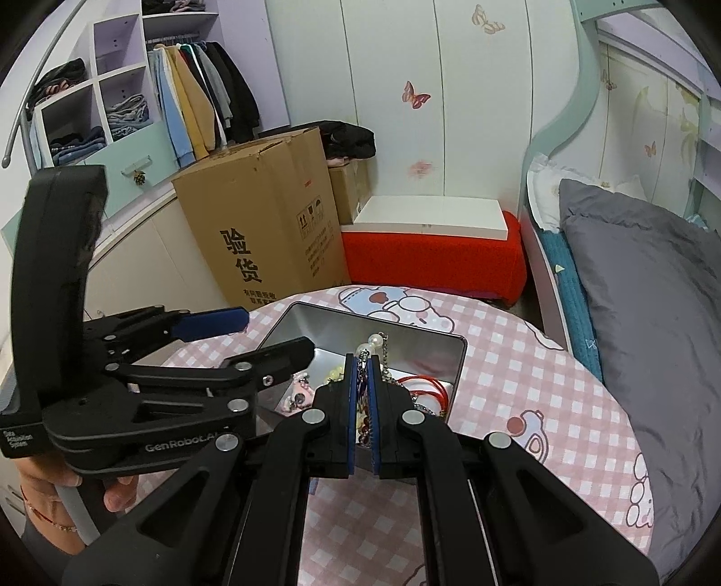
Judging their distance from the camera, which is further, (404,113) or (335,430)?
(404,113)

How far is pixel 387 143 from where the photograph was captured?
3.730 feet

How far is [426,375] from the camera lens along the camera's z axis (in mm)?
224

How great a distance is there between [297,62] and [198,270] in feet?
3.378

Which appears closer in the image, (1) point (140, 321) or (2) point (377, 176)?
(1) point (140, 321)

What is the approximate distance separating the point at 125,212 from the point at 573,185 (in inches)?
63.79

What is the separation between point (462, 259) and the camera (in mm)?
1030

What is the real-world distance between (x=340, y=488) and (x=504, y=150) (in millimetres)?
1291

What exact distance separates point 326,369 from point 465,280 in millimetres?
964

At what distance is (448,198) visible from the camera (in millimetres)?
1203

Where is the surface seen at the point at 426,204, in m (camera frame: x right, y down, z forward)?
(0.296, -0.399, 1.180)

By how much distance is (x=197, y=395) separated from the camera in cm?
8.2

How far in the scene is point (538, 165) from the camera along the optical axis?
3.021 ft

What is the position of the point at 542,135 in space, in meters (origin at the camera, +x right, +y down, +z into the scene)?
(0.773, -0.671, 0.849)

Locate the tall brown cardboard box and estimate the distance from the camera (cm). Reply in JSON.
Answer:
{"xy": [253, 217], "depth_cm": 73.9}

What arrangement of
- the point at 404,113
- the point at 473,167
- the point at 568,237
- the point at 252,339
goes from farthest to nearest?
the point at 473,167, the point at 404,113, the point at 568,237, the point at 252,339

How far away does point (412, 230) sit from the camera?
3.508 feet

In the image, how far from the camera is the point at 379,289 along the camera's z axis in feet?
1.059
